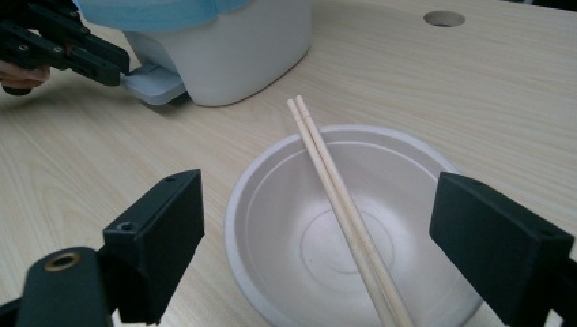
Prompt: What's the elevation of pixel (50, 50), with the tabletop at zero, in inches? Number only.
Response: 3

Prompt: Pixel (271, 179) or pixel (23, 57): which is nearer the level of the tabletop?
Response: pixel (271, 179)

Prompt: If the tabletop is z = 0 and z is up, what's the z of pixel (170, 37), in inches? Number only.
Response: 3

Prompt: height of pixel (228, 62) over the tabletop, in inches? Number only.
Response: 2

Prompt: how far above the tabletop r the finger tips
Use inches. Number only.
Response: 3

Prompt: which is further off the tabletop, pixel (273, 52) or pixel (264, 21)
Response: pixel (264, 21)

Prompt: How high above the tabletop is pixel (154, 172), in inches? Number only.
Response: 0

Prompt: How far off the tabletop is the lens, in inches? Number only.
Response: 7

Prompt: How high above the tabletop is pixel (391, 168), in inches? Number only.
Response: 1

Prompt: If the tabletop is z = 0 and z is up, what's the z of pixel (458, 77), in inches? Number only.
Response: 0

